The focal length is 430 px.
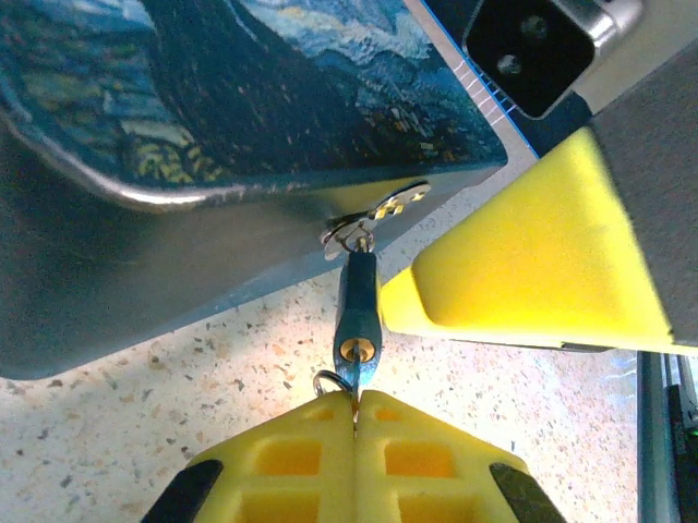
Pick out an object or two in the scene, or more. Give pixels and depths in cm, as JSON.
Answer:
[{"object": "hanging padlock", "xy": [357, 311], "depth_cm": 9.4}, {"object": "key", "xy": [351, 390], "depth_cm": 8.8}]

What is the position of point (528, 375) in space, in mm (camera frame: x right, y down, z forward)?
(107, 68, 252)

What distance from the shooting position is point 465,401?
197 millimetres

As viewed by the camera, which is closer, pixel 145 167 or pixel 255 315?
pixel 145 167

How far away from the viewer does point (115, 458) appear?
0.098 meters

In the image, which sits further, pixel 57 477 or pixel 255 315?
pixel 255 315

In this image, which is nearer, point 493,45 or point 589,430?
point 493,45

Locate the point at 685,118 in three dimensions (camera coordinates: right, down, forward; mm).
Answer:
(51, -21, 63)

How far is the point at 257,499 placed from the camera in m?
0.059

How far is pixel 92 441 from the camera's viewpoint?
0.096m

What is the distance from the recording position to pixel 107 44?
0.060m

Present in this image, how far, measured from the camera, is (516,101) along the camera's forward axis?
0.153 meters

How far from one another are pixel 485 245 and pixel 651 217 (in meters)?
0.025

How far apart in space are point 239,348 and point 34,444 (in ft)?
0.184

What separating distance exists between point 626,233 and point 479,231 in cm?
2.2

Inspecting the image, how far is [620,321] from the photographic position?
0.061m

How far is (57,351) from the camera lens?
0.087 meters

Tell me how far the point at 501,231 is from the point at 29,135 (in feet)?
0.224
